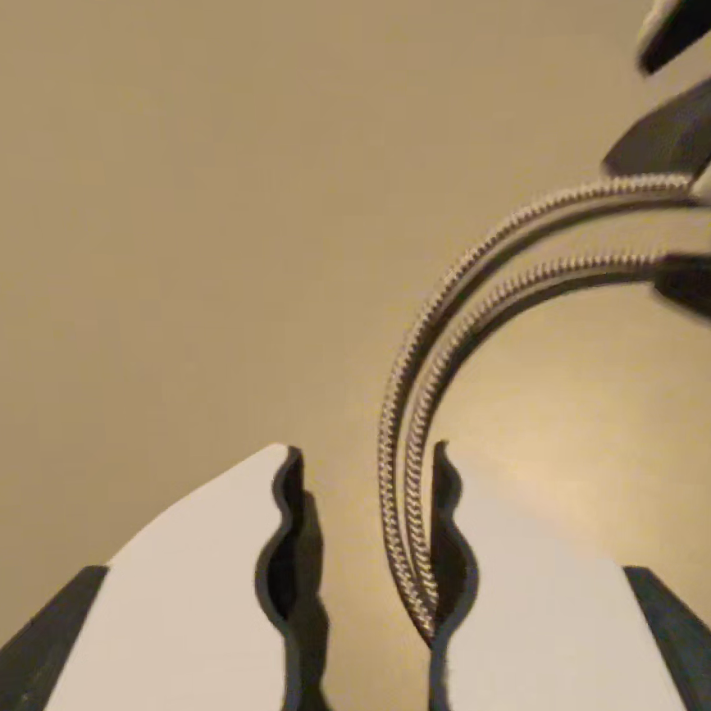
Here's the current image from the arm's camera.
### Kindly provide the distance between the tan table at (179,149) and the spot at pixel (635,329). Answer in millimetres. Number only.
137

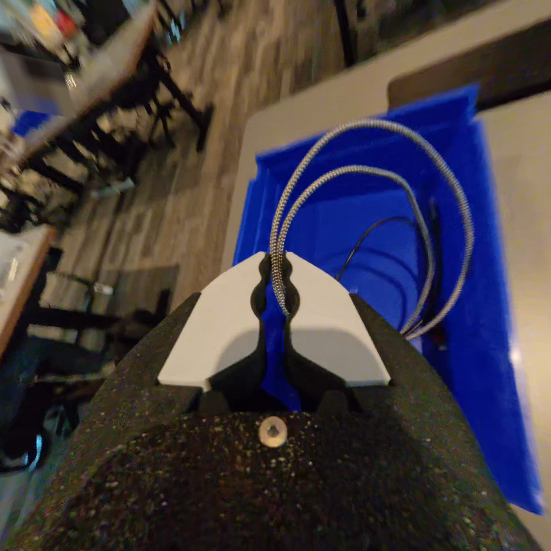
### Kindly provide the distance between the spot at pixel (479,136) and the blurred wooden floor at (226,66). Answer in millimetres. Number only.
3059

